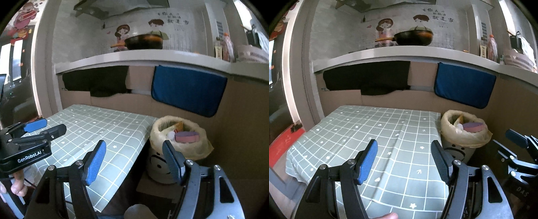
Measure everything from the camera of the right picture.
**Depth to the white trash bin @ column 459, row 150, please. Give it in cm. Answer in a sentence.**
In camera coordinates, the white trash bin @ column 459, row 150 has a depth of 38.1 cm.

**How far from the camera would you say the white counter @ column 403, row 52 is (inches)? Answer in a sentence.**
The z-distance from the camera to the white counter @ column 403, row 52 is 17.3 in.

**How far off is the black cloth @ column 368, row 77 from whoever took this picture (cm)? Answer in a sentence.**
From the lens, the black cloth @ column 368, row 77 is about 53.4 cm away.

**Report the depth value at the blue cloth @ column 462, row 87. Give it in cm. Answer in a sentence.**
The range from the camera to the blue cloth @ column 462, row 87 is 47.5 cm.

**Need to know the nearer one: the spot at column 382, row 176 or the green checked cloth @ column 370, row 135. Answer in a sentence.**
Of the spot at column 382, row 176 and the green checked cloth @ column 370, row 135, the camera is closer to the spot at column 382, row 176.

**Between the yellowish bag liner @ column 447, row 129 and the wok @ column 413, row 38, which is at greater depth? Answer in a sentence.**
Ranking the yellowish bag liner @ column 447, row 129 and the wok @ column 413, row 38 by depth, the farther comes out as the wok.

